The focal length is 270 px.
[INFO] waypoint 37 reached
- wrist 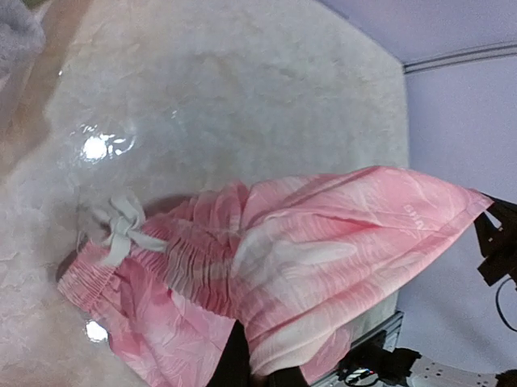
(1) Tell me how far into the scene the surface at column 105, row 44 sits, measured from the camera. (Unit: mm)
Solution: 238 mm
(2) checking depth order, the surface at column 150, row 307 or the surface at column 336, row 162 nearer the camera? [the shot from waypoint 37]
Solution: The surface at column 150, row 307
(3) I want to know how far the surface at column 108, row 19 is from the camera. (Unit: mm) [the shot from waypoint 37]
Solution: 236 mm
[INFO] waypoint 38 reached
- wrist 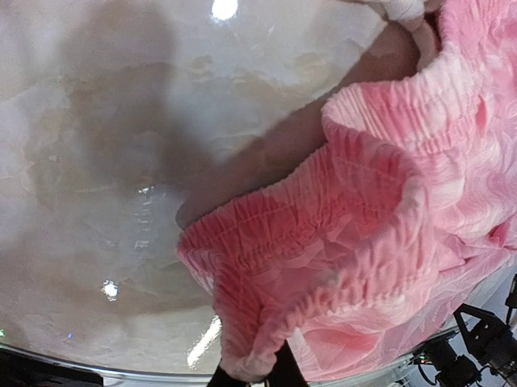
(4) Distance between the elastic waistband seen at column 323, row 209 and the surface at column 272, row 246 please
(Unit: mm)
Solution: 25 mm
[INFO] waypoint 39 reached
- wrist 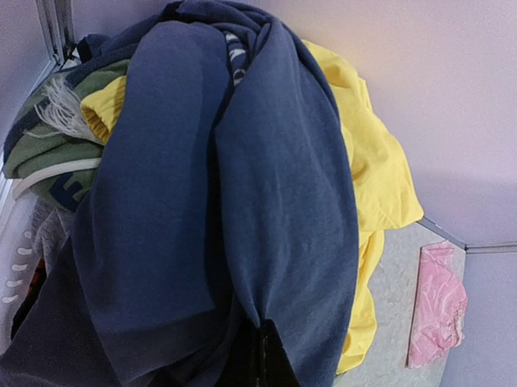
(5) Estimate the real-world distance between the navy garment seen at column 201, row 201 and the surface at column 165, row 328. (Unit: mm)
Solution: 51 mm
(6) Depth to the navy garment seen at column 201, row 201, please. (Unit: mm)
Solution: 101 mm
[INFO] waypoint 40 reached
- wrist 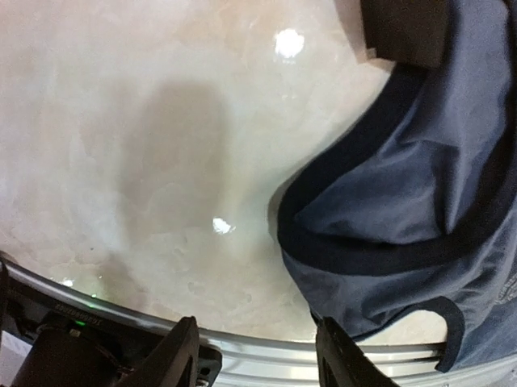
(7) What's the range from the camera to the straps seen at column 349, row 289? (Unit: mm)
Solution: 129 mm
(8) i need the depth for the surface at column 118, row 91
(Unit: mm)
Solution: 103 mm
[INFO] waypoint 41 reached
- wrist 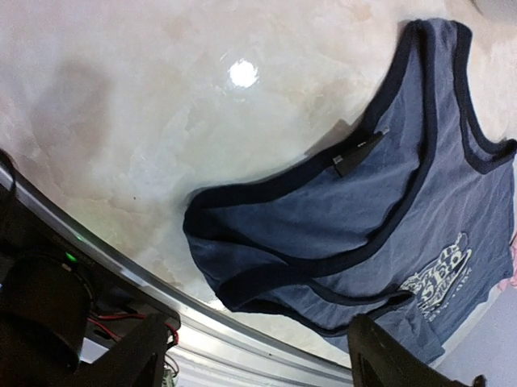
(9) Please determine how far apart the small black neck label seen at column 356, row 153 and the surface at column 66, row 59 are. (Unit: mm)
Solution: 186 mm
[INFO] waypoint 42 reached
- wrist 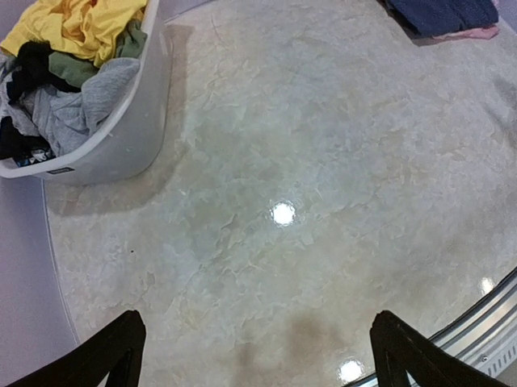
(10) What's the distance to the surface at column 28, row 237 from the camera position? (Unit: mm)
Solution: 363 mm
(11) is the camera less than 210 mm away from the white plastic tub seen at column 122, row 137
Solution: No
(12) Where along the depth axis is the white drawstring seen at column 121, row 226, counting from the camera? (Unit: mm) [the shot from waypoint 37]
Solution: 206 mm
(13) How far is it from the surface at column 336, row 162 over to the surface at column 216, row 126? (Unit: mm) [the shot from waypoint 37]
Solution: 229 mm
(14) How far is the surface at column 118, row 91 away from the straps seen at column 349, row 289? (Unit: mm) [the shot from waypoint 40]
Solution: 144 mm
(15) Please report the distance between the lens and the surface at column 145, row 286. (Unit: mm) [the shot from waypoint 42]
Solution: 347 mm
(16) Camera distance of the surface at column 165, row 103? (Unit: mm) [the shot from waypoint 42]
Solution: 398 mm
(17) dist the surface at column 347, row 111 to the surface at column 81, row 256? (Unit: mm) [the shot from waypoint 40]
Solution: 157 mm
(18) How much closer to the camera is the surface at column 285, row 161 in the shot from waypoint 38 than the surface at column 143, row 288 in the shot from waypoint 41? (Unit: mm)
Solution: 68 mm
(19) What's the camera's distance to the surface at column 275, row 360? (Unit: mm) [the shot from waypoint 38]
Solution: 67 mm
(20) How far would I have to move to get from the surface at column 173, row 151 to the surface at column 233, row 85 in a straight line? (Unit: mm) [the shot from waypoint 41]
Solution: 52 mm
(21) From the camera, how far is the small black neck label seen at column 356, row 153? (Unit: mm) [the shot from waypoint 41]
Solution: 170 mm
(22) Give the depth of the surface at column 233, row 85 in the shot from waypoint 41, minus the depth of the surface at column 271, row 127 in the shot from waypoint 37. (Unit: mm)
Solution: -220 mm
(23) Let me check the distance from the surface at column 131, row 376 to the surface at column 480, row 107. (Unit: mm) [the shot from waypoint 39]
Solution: 379 mm
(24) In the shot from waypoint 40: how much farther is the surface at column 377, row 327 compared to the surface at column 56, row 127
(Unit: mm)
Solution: 37 mm
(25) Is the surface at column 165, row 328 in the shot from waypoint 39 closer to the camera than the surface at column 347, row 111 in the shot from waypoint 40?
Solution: Yes
